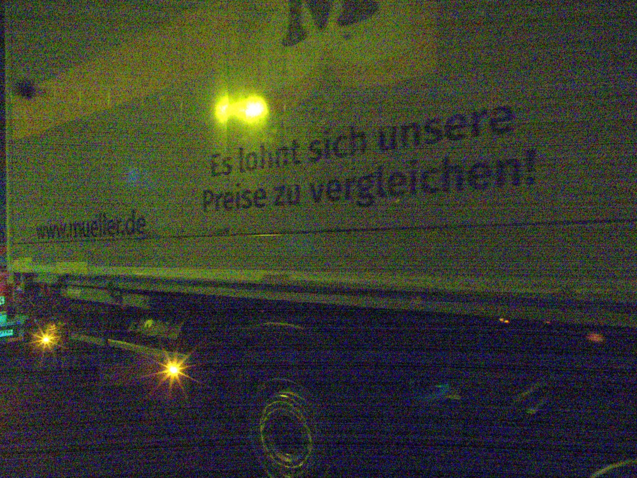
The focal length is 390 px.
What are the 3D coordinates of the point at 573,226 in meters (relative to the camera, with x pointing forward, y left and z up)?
(1.27, -0.83, 0.04)

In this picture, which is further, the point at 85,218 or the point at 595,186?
the point at 85,218

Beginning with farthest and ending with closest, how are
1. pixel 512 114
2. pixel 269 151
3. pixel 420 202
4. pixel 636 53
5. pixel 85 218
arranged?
pixel 85 218 > pixel 269 151 > pixel 420 202 > pixel 512 114 > pixel 636 53

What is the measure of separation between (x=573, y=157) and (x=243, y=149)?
1.49 meters

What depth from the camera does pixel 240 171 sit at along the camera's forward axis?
209cm

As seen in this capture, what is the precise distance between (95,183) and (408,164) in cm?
250

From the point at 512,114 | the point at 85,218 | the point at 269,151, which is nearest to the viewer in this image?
the point at 512,114

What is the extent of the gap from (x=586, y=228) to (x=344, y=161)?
96 centimetres

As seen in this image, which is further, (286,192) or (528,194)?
(286,192)

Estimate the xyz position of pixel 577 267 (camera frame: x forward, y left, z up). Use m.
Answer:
(1.26, -0.84, -0.09)

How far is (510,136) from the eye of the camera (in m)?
1.64

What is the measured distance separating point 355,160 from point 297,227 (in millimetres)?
455

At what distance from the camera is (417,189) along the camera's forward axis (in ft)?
5.31

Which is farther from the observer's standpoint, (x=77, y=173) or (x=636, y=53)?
(x=77, y=173)

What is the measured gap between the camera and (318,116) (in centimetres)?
183

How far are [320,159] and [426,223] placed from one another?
2.03 ft

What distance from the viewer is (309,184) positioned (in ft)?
6.26

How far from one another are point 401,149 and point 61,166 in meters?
2.99

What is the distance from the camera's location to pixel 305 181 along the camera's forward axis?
1919 millimetres

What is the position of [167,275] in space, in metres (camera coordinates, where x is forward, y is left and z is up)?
(2.42, 0.94, -0.22)

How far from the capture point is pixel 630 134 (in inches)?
47.5

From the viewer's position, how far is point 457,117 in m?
1.53

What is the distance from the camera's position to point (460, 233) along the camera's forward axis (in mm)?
1515
